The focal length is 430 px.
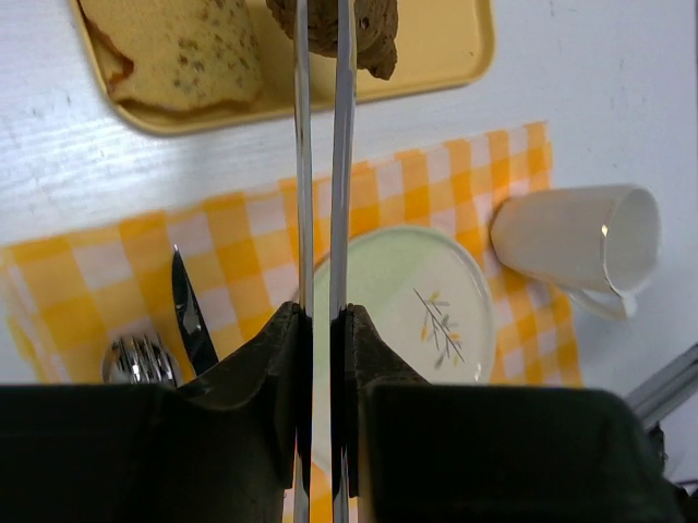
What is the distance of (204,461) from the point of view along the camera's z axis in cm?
4.3

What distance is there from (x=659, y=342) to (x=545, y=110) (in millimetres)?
385

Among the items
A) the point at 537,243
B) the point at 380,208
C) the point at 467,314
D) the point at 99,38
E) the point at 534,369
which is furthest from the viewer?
the point at 534,369

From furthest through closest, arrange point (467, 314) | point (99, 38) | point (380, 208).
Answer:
point (467, 314), point (380, 208), point (99, 38)

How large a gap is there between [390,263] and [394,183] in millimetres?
62

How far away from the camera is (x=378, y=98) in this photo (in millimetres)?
327

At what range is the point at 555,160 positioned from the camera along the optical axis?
43.1 centimetres

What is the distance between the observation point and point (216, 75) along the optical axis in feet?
0.803

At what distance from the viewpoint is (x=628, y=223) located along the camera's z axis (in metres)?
0.345

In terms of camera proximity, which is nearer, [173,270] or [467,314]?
[173,270]

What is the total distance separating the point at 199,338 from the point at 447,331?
0.691ft

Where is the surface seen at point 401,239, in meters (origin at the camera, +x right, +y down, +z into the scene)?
(0.049, -0.021, 0.341)

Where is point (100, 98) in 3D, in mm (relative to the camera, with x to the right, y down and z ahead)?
(-137, -95, 241)

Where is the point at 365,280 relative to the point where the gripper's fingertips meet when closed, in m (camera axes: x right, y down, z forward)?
(0.025, -0.005, 0.181)

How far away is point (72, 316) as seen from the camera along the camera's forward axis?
23.9 centimetres

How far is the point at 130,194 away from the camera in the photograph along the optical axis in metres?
0.254

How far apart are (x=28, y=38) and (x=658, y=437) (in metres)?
0.794

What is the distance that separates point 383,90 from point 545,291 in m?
0.261

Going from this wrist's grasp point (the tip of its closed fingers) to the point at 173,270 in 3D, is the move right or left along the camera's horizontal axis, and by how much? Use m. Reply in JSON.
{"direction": "left", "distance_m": 0.099}

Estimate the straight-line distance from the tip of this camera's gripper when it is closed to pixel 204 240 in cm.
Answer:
15.2

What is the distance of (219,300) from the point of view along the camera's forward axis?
283 mm

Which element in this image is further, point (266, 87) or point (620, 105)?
point (620, 105)

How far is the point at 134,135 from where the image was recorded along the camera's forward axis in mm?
251

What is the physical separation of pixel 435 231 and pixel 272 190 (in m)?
0.141

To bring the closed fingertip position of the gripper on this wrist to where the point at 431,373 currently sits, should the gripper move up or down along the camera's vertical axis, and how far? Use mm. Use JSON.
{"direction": "down", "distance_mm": 77}

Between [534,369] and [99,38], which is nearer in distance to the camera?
[99,38]

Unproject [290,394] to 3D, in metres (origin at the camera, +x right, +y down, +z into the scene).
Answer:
(-0.009, 0.024, 0.078)
